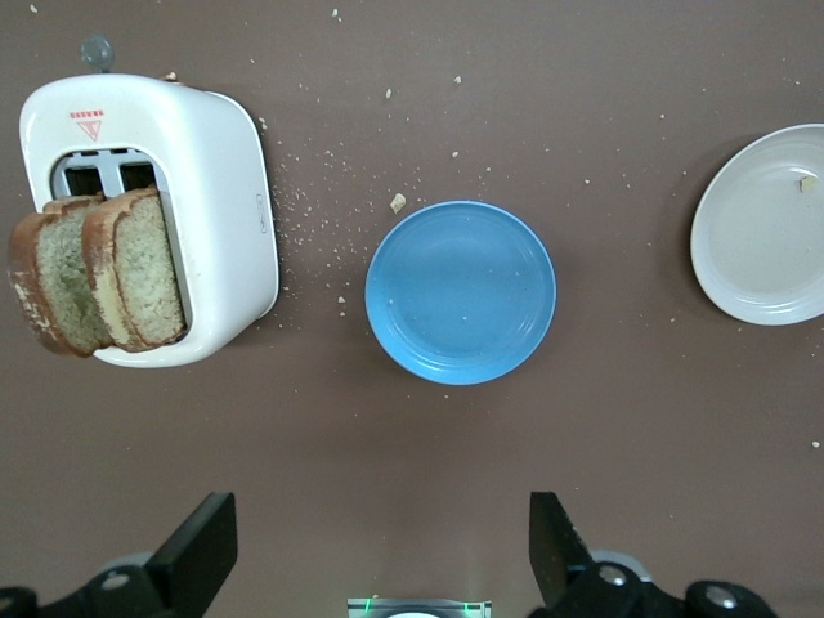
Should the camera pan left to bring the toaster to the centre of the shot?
yes

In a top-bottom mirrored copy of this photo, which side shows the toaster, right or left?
left

